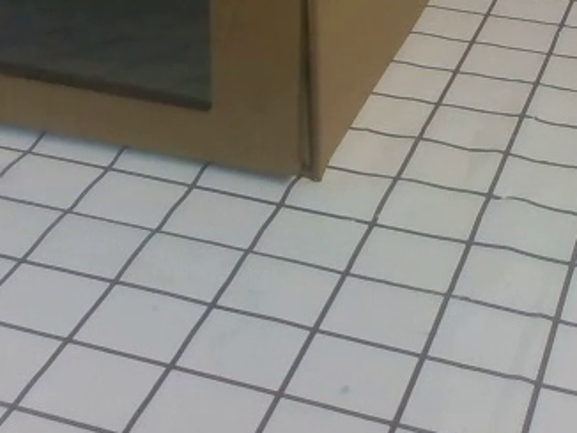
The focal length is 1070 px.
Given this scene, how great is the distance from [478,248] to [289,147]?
0.106 meters

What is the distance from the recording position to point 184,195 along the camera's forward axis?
528mm

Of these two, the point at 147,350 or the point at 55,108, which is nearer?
the point at 147,350

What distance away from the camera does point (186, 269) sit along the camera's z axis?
48.2cm

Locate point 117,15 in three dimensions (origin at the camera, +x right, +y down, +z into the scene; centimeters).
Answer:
(-8.2, -9.7, 51.8)

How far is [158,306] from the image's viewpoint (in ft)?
1.519

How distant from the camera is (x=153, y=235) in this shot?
1.649 ft

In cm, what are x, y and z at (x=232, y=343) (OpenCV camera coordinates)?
(-2.3, 5.3, 44.2)

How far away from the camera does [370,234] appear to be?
497 millimetres

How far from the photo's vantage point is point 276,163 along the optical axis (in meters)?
0.529

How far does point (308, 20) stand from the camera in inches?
18.94

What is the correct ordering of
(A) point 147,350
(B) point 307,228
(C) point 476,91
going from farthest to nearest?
(C) point 476,91 → (B) point 307,228 → (A) point 147,350

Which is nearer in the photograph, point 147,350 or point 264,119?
point 147,350

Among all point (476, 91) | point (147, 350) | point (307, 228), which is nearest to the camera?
point (147, 350)

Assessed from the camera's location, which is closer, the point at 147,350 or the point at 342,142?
the point at 147,350

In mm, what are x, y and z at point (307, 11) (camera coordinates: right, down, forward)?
(8, -93, 483)

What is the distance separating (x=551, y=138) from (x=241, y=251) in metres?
0.182

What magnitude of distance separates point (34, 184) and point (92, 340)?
0.124 metres

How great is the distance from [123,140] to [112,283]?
0.107m

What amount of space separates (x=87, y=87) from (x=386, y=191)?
16.1 centimetres

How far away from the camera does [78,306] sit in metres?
0.465

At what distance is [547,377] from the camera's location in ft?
1.372

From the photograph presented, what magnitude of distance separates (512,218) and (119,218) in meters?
0.187
